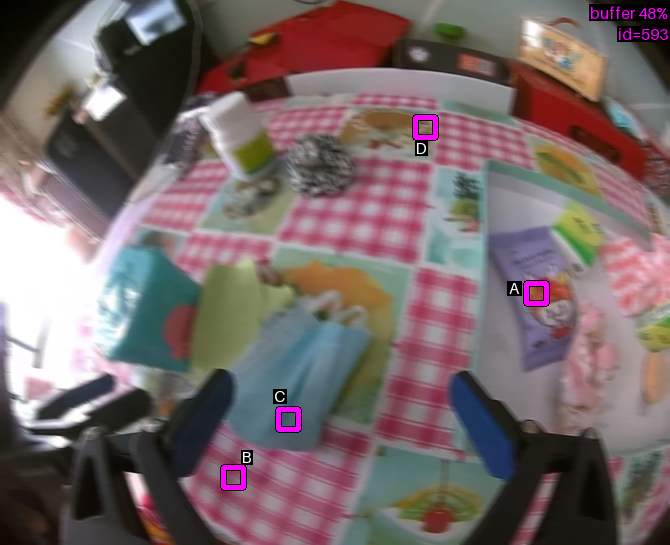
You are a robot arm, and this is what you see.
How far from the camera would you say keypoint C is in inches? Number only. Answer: 5.4
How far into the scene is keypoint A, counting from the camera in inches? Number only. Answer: 5.4
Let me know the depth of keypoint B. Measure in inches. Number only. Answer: 5.7
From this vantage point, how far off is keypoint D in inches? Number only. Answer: 9.9
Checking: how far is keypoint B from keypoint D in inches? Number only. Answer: 15.7
